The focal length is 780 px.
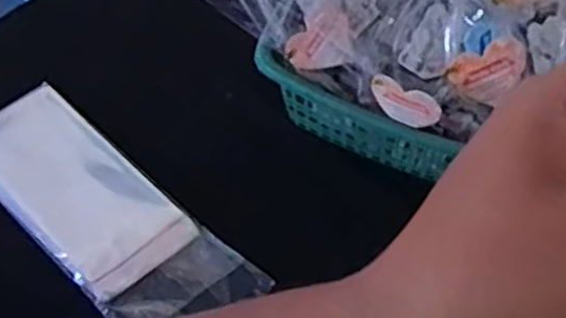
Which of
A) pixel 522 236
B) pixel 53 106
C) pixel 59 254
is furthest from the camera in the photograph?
pixel 53 106

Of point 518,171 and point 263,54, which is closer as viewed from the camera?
point 518,171

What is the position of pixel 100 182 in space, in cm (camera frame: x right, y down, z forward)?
(-12.3, 1.6, 52.2)

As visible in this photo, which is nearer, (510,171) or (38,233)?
(510,171)

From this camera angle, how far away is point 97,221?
496 mm

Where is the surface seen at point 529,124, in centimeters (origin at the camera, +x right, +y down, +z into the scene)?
(7.1, -1.0, 22.5)

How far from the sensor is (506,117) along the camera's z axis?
231 millimetres

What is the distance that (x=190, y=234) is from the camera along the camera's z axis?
19.49 inches

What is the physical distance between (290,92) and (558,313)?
1.066ft

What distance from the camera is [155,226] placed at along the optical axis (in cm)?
49.8

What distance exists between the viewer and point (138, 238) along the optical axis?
0.492 meters

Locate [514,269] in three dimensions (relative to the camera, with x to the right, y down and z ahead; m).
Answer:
(0.063, 0.030, 0.211)

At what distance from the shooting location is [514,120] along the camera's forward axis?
0.749 feet

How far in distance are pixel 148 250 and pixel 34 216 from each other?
0.081 metres

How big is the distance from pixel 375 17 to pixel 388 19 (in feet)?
0.035

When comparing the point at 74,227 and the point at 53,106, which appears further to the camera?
the point at 53,106

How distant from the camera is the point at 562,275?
20.8cm

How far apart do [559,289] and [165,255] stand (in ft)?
1.047

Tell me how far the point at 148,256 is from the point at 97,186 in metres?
0.066

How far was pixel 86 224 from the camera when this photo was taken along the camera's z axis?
1.622 ft

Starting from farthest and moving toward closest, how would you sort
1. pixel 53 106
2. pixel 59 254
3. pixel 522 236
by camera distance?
1. pixel 53 106
2. pixel 59 254
3. pixel 522 236

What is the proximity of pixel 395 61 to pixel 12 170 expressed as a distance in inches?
10.43

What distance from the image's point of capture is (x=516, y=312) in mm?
214
